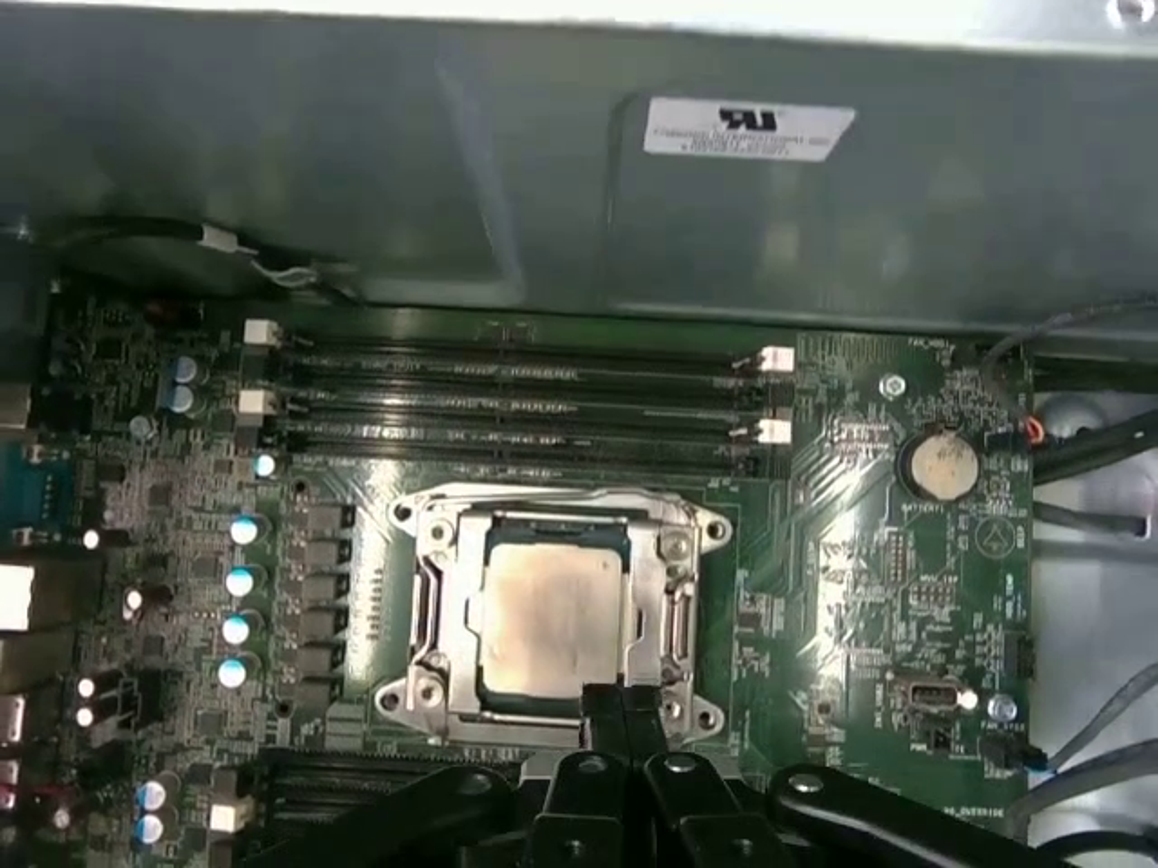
<question>Please report the distance between the lens and the coin battery at (941,465). Use inches.</question>
<answer>About 8 in.</answer>
<question>Determine the physical width of the coin battery at (941,465). Use inches.</question>
<answer>roughly 1 in</answer>
<question>distance camera the cpu cover at (677,624)
Use inches.</question>
<answer>8 in.</answer>
